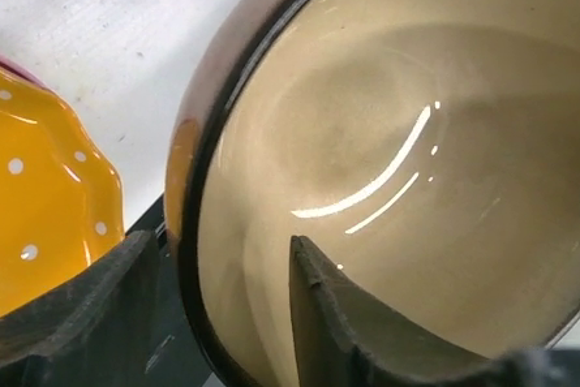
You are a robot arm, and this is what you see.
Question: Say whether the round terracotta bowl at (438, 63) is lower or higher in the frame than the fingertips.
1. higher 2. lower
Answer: 1

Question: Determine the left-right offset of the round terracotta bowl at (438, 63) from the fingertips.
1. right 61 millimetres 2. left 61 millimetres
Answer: 1

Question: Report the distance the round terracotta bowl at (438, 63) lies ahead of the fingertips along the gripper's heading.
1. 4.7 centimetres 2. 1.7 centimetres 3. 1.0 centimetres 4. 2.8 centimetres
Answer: 1

